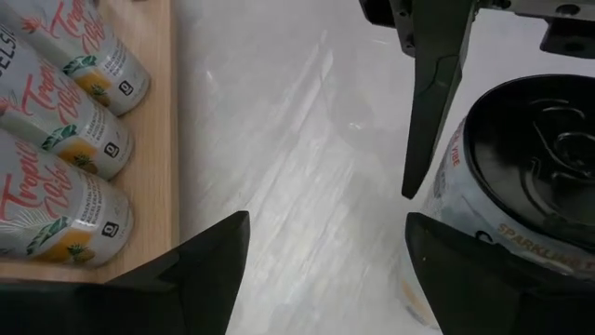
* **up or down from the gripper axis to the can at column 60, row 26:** Up.
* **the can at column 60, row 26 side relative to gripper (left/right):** Left.
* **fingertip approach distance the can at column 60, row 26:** 9.1cm.
